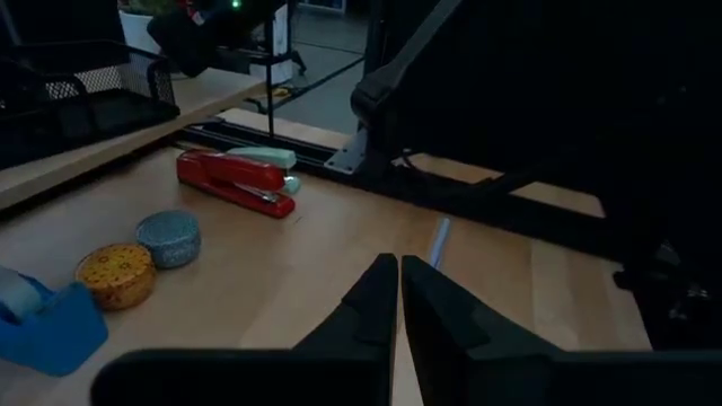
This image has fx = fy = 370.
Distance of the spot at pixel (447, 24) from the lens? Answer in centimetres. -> 47.7
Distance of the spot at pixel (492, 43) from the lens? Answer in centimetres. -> 57.2
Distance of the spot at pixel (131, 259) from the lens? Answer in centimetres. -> 34.6
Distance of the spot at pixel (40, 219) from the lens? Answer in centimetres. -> 44.9
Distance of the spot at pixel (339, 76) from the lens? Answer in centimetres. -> 374.5
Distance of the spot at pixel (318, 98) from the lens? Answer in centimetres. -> 322.9
